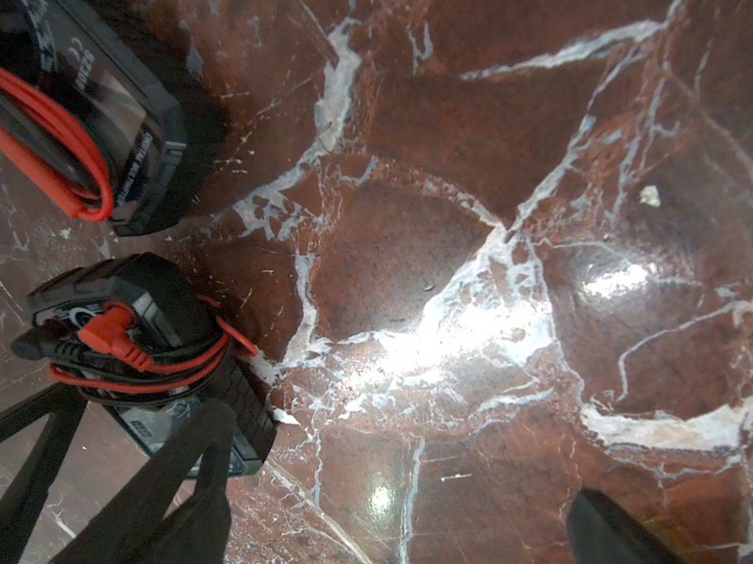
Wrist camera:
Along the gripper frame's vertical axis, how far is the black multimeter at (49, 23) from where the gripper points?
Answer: Up: 110 mm.
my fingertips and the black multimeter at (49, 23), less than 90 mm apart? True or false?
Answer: False.
